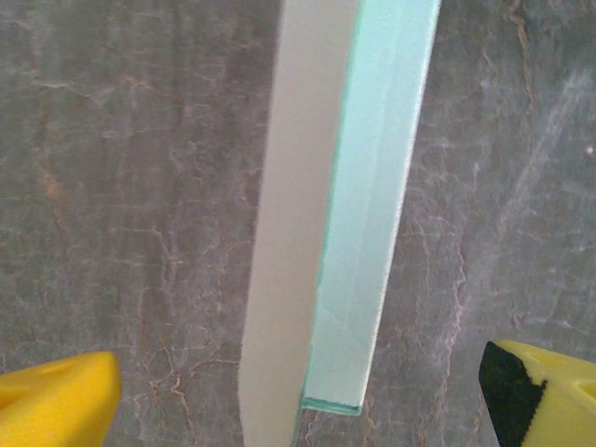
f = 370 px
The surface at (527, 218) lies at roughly 198 mm from the camera.
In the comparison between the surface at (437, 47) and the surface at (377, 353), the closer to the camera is the surface at (437, 47).
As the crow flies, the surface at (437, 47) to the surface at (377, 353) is 174 mm.
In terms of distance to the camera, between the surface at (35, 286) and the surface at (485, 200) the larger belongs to the surface at (35, 286).
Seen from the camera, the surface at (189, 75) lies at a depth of 207 mm.
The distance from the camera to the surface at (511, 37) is 185 mm.
